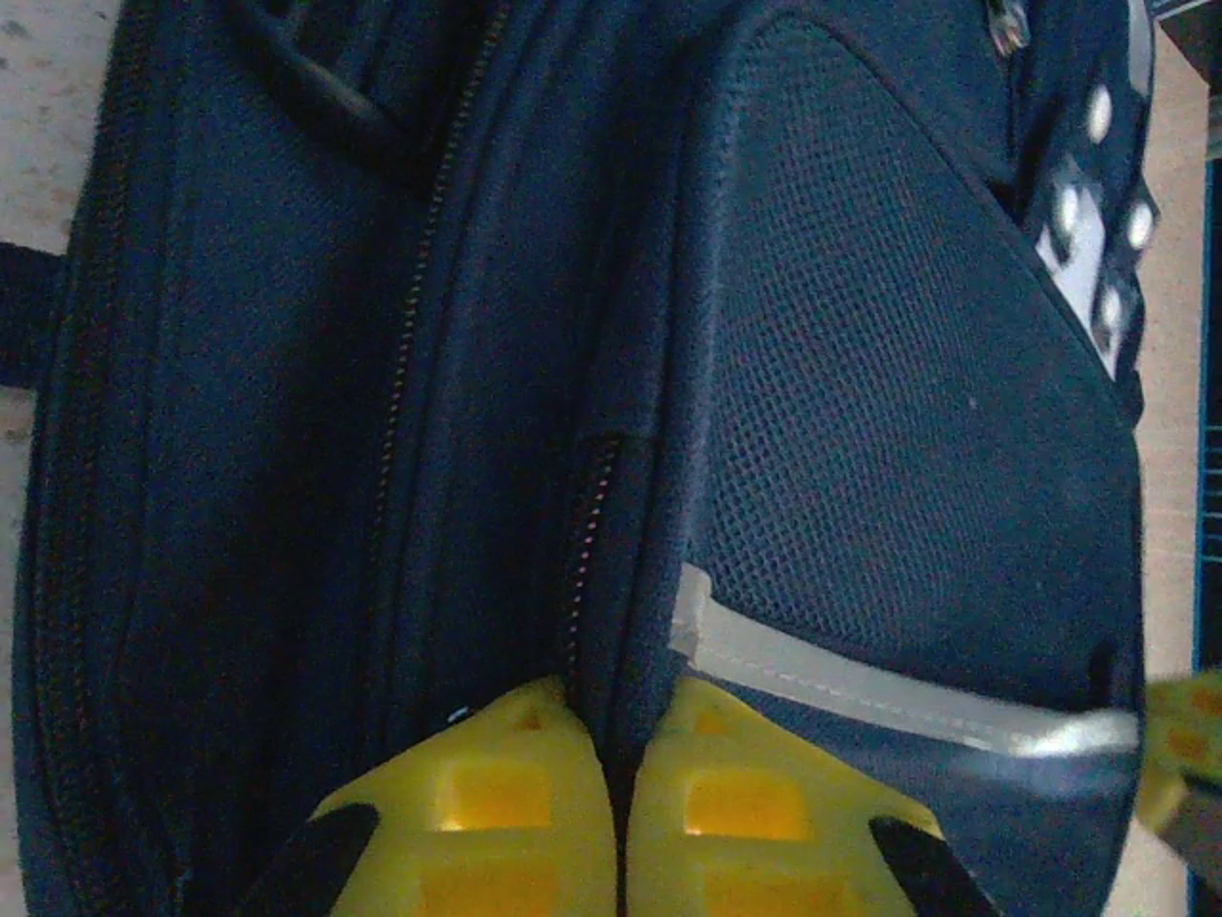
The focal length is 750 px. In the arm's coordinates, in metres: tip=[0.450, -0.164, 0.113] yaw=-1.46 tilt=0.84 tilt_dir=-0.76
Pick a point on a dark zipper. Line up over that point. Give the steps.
Dark zipper: at (79, 801)
Going straight down, the gripper lands at: (405, 641)
Offset right in the picture: about -0.051 m
Offset up in the picture: about -0.016 m
Picture right, in the arm's axes = (cos(yaw), sin(yaw)) = (cos(-1.46), sin(-1.46)) = (0.111, -0.994)
Picture up, in the arm's axes = (-sin(yaw), cos(yaw)) = (0.994, 0.111)
Move = offset right * picture right + offset up * picture up = -0.051 * (0.111, -0.994) + (-0.016) * (0.994, 0.111) = (-0.022, 0.049) m
New position = tip + move = (0.450, -0.164) + (-0.022, 0.049) = (0.428, -0.115) m
Length of the move = sqrt((-0.022)^2 + 0.049^2) = 0.054 m
Already lined up (within 0.02 m)? 0.054 >= 0.02, so no
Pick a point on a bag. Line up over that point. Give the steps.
Bag: at (499, 243)
Going straight down, the gripper lands at: (405, 641)
Offset right in the picture: about -0.008 m (as if seen from straight overhead; perspective puts the point's pixel right of the landing spot)
Offset up in the picture: about 0.064 m
Picture right, in the arm's axes = (cos(yaw), sin(yaw)) = (cos(-1.46), sin(-1.46)) = (0.111, -0.994)
Picture up, in the arm's axes = (-sin(yaw), cos(yaw)) = (0.994, 0.111)
Move = offset right * picture right + offset up * picture up = -0.008 * (0.111, -0.994) + 0.064 * (0.994, 0.111) = (0.063, 0.015) m
New position = tip + move = (0.450, -0.164) + (0.063, 0.015) = (0.513, -0.149) m
Length of the move = sqrt(0.063^2 + 0.015^2) = 0.065 m
Already lined up (within 0.02 m)? 0.065 >= 0.02, so no
